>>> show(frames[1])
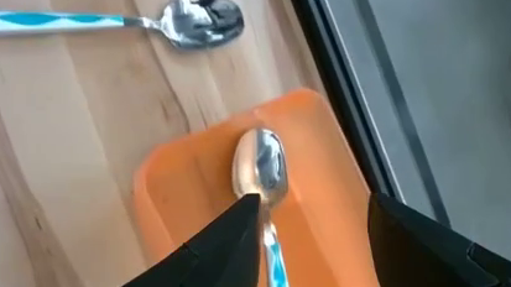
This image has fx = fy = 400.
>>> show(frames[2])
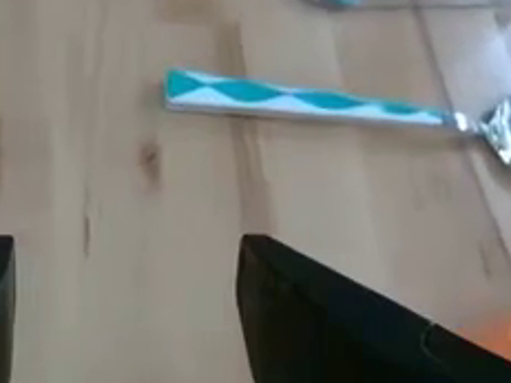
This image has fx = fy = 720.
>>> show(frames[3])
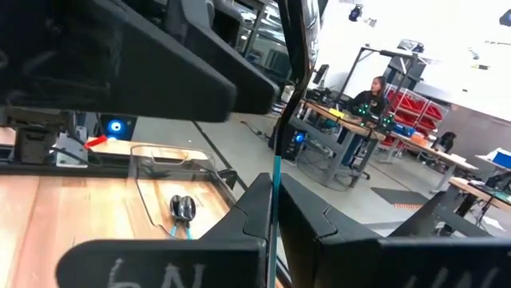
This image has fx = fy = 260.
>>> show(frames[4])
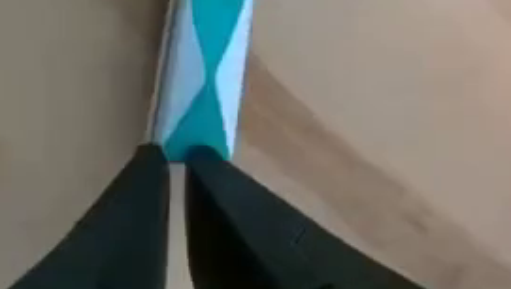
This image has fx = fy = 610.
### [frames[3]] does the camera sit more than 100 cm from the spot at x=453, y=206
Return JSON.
{"answer": true}

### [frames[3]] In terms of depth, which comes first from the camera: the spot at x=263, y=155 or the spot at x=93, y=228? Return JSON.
{"answer": "spot at x=93, y=228"}

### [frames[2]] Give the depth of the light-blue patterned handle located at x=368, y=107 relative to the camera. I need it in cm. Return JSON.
{"answer_cm": 32.2}

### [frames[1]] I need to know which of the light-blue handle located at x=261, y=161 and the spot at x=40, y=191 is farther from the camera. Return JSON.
{"answer": "light-blue handle located at x=261, y=161"}

